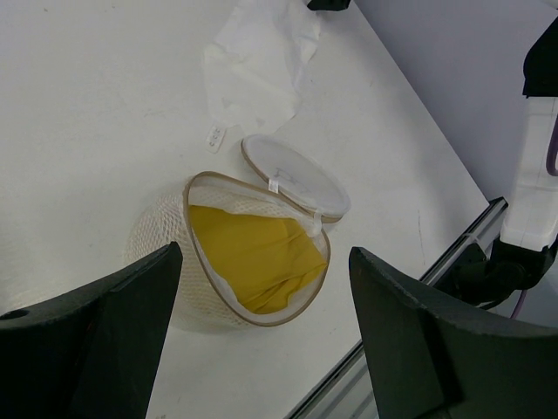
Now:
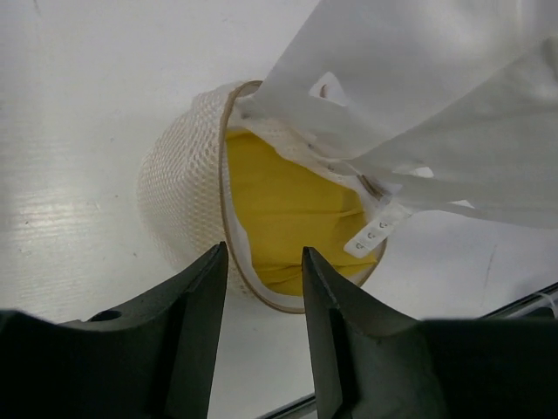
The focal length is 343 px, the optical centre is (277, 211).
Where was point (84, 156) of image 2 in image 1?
[74, 266]
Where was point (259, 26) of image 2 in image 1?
[175, 110]
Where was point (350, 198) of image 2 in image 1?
[291, 224]
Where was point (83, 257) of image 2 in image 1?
hidden
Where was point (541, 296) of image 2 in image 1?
[467, 236]
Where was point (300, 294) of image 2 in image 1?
[281, 308]
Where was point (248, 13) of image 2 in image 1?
[162, 102]
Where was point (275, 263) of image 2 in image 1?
[255, 293]
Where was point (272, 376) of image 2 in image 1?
[284, 380]
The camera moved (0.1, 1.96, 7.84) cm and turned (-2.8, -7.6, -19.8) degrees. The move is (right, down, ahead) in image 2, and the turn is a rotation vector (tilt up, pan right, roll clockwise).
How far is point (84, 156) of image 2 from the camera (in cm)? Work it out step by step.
Same point in image 1: (74, 266)
Lens distortion: small
Without the rotation = (74, 266) rotated by (2.8, 7.6, 19.8) degrees = (128, 187)
Parallax in x = 128 − 84 = 44 px
Pixels from centre = 128 − 277 = -149 px
Depth = (focal length × move right − pixels from centre × move ahead) / parallax = (343 × 0.1 − (-149) × 7.84) / 44 = (34.3 − (-1168.16)) / 44 = 1202.46 / 44 = 27.3 cm
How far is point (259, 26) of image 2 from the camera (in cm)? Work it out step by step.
Same point in image 1: (175, 110)
Lens distortion: small
Without the rotation = (175, 110) rotated by (2.8, 7.6, 19.8) degrees = (263, 73)
Parallax in y = 73 − 26 = 47 px
Pixels from centre = 73 − 211 = -138 px
Depth = (focal length × move down − pixels from centre × move ahead) / parallax = (343 × 1.96 − (-138) × 7.84) / 47 = (672.28 − (-1081.92)) / 47 = 1754.2 / 47 = 37.3 cm
